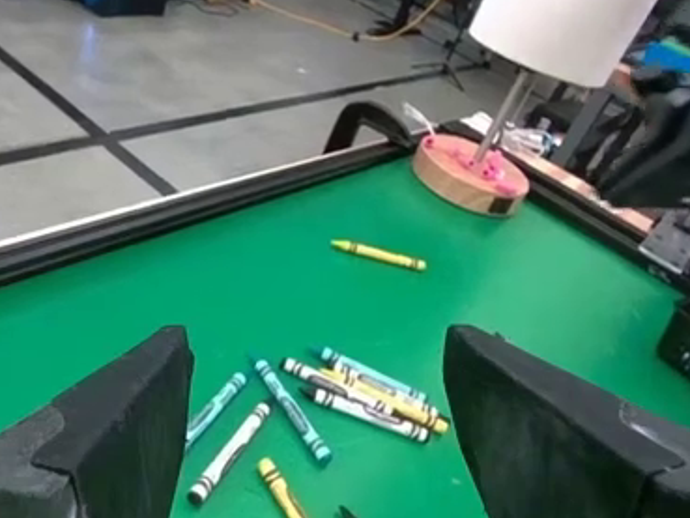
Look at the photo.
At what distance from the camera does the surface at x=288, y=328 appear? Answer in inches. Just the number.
16.0
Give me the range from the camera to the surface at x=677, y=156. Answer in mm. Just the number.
417
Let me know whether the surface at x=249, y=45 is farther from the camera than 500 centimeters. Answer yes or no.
No
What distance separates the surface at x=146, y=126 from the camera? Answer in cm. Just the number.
154.7
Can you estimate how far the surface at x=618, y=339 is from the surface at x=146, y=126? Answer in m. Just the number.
1.312
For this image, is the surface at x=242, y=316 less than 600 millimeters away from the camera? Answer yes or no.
Yes
